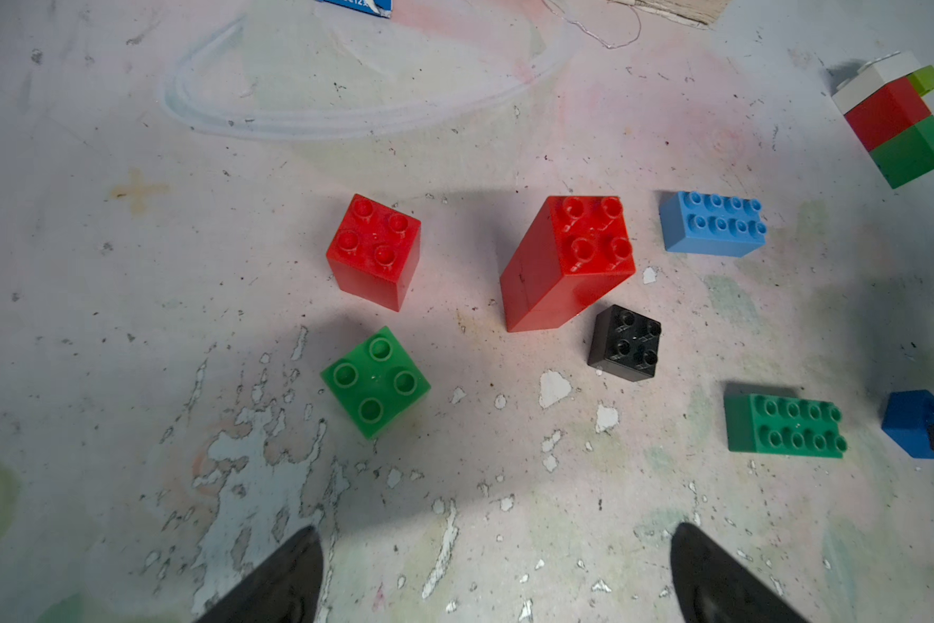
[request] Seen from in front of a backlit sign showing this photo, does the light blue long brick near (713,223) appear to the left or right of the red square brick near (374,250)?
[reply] right
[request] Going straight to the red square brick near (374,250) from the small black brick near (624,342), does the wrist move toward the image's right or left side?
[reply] left
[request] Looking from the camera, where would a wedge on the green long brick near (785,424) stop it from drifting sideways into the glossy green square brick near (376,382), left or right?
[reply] left
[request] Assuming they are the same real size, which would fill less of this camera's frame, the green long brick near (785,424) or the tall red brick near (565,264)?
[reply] the green long brick
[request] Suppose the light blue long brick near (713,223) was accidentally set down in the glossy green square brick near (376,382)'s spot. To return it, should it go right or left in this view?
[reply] right
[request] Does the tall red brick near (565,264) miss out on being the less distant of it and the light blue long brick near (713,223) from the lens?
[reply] no
